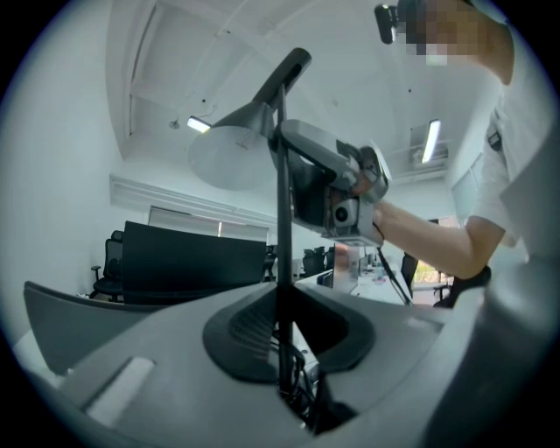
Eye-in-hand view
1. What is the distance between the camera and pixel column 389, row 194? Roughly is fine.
Approximately 3.1 meters
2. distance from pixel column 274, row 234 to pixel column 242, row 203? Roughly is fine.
Approximately 1.8 meters
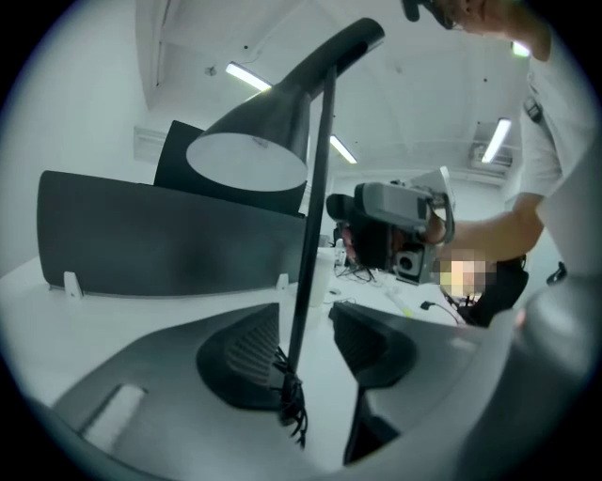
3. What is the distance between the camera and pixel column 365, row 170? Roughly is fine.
Approximately 3.9 meters
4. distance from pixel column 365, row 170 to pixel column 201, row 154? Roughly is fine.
Approximately 4.7 meters
